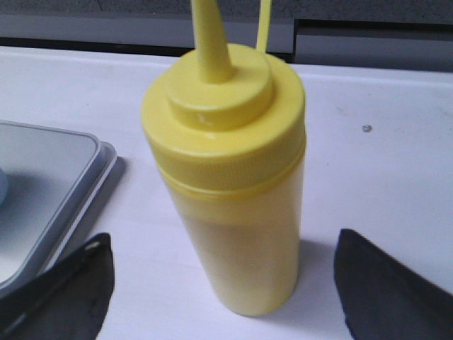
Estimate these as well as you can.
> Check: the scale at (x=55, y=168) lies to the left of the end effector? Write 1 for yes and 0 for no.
1
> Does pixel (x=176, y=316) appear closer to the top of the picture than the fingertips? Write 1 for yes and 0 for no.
0
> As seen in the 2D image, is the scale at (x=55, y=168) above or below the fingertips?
above
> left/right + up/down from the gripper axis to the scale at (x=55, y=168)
left 145 millimeters / down 37 millimeters
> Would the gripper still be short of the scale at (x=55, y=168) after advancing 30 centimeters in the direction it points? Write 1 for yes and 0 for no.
0
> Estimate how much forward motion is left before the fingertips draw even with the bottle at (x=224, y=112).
~12 millimeters
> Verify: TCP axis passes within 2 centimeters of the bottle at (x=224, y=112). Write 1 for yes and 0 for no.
0
